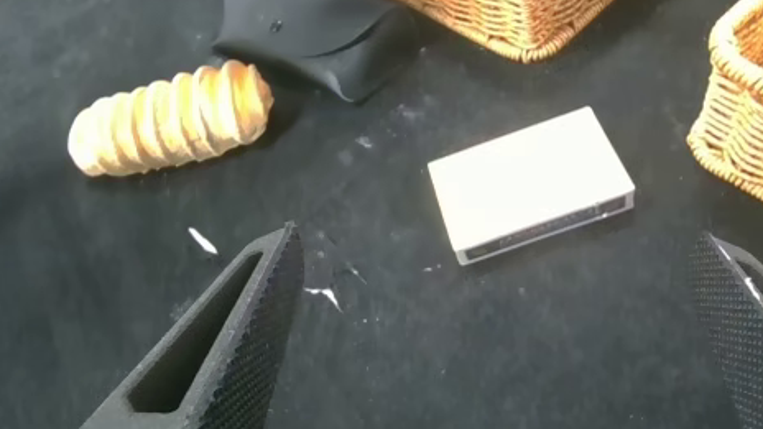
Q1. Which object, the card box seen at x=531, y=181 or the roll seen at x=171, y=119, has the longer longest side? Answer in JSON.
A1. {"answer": "roll"}

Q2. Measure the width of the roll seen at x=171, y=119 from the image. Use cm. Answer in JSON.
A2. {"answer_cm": 6.0}

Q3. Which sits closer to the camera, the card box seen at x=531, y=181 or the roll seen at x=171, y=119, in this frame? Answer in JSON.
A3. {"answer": "card box"}

